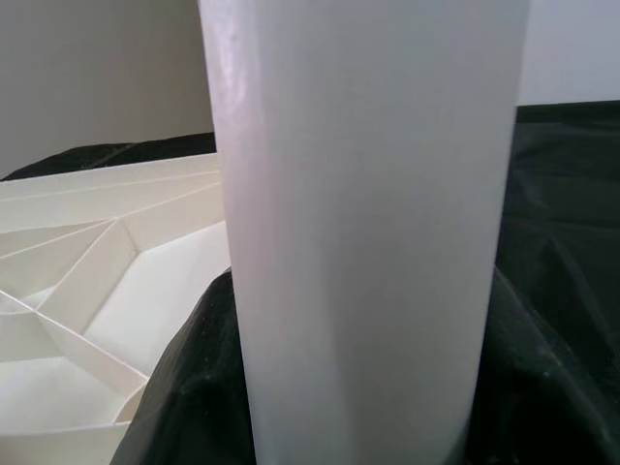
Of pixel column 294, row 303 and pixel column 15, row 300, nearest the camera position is pixel column 294, row 303.
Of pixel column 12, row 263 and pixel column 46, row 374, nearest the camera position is pixel column 46, row 374.
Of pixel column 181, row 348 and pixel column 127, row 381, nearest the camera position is pixel column 181, row 348.
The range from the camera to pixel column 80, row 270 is 0.259 m.
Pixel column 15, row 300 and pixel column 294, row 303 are 0.251 m apart.
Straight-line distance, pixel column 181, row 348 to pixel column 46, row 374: 0.229 m.
